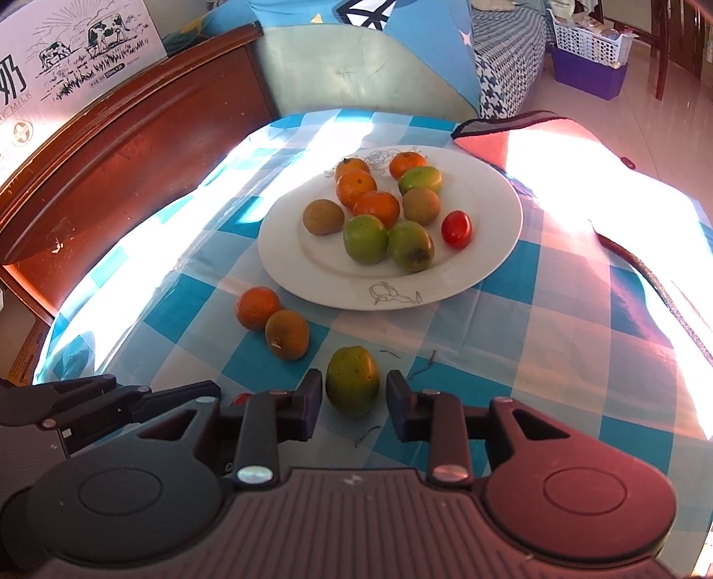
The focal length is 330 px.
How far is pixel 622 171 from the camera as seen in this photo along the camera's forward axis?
0.664ft

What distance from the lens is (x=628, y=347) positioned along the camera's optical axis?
150 mm

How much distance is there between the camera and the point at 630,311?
0.530 ft

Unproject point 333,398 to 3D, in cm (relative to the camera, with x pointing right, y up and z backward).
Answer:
(-0.8, -4.5, -14.4)

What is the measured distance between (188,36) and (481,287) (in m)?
0.640

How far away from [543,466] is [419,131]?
38.0cm

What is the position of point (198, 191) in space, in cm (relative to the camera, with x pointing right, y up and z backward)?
(-20.4, 14.3, -39.0)

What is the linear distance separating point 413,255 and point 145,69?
0.431 meters

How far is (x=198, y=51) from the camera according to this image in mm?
299

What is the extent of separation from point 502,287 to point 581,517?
0.174m

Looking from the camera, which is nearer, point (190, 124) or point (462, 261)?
point (462, 261)

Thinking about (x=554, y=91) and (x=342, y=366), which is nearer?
(x=342, y=366)

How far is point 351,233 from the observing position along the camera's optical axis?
210 millimetres

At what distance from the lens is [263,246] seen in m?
0.246

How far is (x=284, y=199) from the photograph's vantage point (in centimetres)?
28.8

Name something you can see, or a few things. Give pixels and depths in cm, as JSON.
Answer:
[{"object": "green mango", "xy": [352, 381], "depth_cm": 13.9}]

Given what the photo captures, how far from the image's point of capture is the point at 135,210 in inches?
13.08
